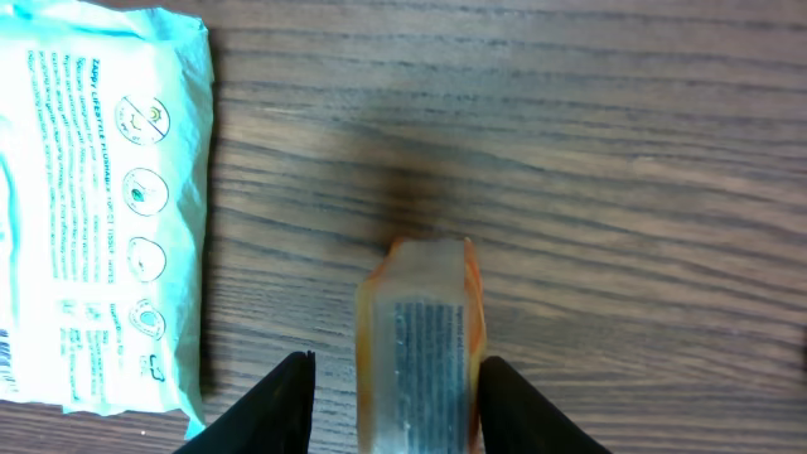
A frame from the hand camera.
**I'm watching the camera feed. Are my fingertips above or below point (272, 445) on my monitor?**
Above

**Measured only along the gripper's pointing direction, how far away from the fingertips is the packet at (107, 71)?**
3.6 cm

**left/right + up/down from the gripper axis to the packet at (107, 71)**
Left 7.3 cm, up 6.4 cm

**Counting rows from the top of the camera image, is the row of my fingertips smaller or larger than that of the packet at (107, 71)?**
Larger

